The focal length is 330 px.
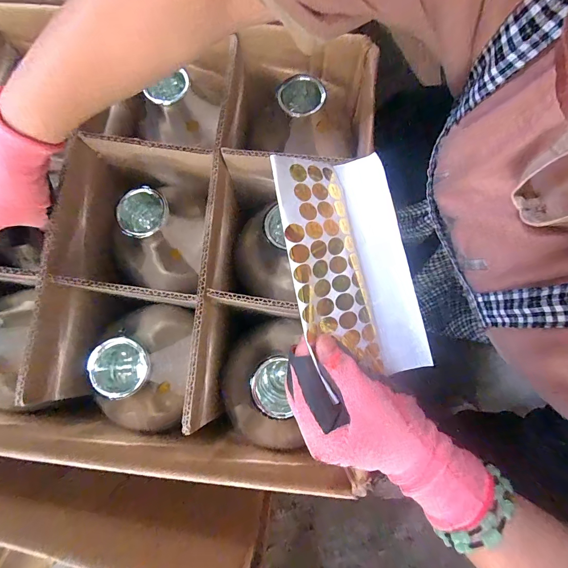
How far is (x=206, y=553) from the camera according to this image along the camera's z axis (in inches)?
11.18

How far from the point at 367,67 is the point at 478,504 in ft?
1.316

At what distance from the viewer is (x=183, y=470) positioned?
26.0cm

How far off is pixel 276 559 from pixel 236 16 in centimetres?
75.1

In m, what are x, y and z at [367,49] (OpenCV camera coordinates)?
(0.088, -0.247, 0.345)

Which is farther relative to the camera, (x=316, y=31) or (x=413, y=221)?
(x=413, y=221)

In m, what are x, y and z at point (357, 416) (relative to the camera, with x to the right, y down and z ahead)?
(0.044, 0.080, 0.197)

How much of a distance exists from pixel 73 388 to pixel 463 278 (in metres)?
0.389

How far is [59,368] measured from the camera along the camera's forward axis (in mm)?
310

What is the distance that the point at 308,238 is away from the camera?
209 mm

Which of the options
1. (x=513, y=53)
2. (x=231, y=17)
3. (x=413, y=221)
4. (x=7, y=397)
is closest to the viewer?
(x=513, y=53)

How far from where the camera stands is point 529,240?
0.245 metres

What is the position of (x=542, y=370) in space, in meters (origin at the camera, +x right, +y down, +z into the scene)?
(0.180, 0.060, 0.228)

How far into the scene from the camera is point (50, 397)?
0.995 feet

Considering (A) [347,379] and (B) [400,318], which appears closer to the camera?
(A) [347,379]

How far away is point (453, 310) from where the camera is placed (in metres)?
0.481

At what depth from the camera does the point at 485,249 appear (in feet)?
0.920

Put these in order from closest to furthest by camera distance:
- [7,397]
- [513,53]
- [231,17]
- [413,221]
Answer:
[513,53]
[231,17]
[7,397]
[413,221]

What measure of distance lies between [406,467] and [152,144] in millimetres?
346

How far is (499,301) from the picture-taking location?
0.863 feet

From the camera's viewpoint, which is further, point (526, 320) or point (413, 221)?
point (413, 221)

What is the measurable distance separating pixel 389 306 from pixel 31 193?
0.303m

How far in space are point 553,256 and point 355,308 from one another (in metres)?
0.143
